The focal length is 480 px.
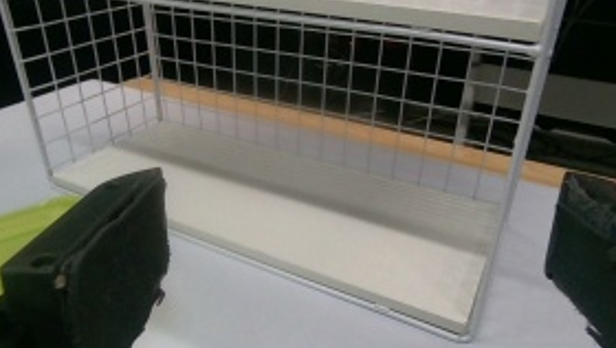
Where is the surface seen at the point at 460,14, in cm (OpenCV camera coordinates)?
(7.4, -7.7, 22.9)

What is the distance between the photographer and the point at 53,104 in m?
0.652

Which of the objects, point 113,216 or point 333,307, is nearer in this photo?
point 113,216

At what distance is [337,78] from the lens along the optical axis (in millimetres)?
1690

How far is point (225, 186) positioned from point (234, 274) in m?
0.109

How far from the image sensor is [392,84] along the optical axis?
1.640 metres

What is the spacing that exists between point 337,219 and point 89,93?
1.545 feet

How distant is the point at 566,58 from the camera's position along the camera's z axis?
1.387 meters

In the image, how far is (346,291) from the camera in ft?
1.100

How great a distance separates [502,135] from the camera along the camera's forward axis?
151.3 cm

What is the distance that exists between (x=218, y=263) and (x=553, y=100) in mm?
1360

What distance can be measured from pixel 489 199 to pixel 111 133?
409 millimetres

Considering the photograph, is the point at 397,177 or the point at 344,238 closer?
the point at 344,238

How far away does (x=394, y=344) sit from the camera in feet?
0.992

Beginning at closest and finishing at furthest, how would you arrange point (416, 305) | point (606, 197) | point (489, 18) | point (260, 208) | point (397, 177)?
point (606, 197), point (489, 18), point (416, 305), point (260, 208), point (397, 177)

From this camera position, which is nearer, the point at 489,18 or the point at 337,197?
the point at 489,18

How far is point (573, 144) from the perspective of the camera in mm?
1727

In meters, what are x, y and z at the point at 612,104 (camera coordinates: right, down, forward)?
(0.878, -0.200, 1.366)

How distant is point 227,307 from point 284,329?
0.146 feet

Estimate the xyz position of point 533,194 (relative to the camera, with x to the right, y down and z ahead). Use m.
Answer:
(0.220, 0.020, 0.464)

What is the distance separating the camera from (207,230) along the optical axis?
0.383m

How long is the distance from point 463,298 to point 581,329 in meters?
0.080

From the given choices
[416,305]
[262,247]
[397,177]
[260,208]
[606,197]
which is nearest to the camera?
[606,197]
